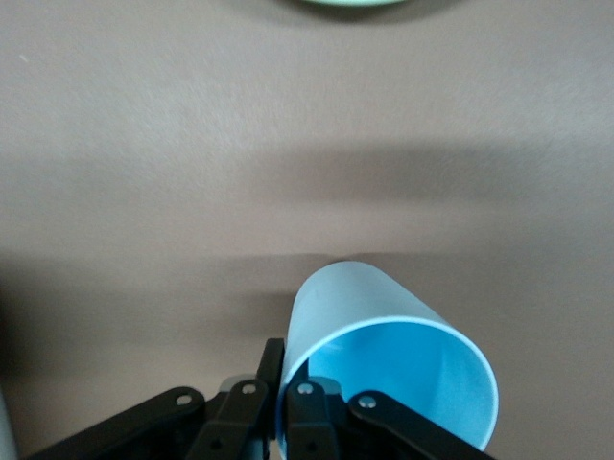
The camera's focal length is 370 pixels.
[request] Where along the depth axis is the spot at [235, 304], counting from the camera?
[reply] 22.3 cm
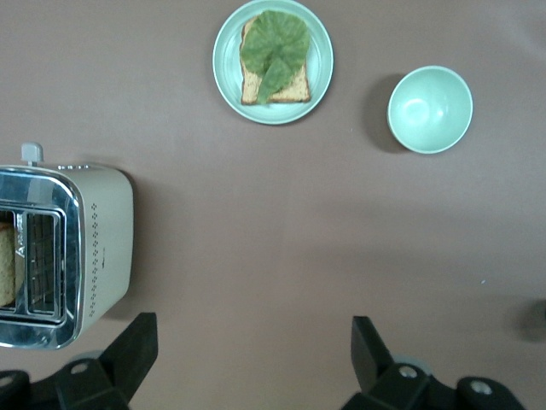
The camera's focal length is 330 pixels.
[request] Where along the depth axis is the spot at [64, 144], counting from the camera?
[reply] 58.6 cm
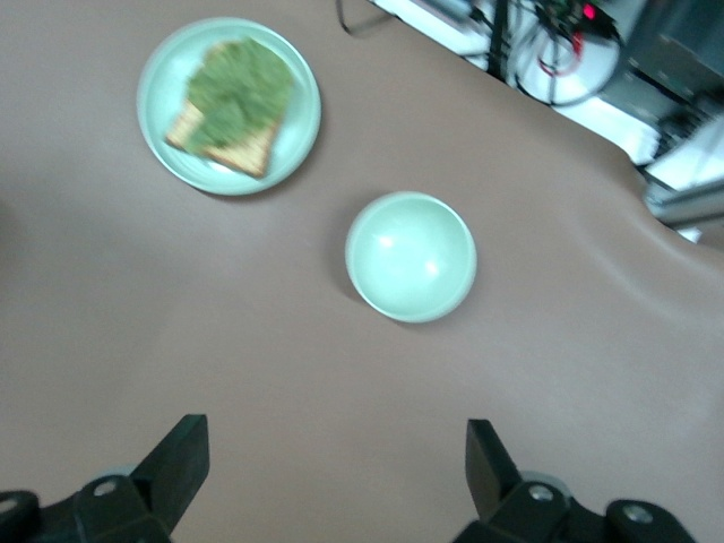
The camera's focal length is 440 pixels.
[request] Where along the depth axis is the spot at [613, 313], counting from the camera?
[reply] 53.3 cm
